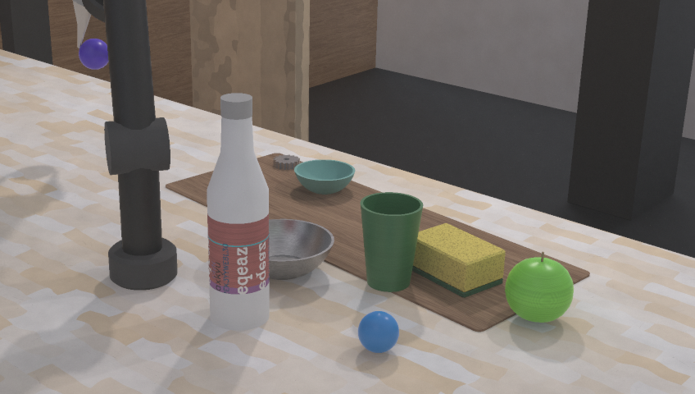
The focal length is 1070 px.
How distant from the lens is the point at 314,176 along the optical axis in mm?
1438

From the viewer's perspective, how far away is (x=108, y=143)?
1.091 metres

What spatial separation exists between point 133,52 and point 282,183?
39.7cm

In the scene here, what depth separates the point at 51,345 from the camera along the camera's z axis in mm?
1027

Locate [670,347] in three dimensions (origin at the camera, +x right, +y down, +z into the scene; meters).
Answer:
(0.318, 0.148, 1.053)

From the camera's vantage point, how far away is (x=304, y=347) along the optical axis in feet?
3.398

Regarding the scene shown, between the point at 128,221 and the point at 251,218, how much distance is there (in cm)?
17.2

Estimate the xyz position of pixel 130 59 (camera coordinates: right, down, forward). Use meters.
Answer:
(-0.219, -0.139, 1.084)

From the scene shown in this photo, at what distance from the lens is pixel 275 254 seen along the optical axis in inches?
48.08

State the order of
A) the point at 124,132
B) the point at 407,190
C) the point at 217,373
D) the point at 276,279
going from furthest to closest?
the point at 407,190, the point at 276,279, the point at 124,132, the point at 217,373

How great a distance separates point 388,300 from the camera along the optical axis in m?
1.133

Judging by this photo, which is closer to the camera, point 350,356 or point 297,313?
point 350,356

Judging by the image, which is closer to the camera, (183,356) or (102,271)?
(183,356)

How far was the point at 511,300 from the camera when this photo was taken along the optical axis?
3.526 ft

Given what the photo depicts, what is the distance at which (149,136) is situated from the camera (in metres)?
1.093

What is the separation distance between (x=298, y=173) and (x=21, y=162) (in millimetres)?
405

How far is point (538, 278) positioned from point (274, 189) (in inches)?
18.38
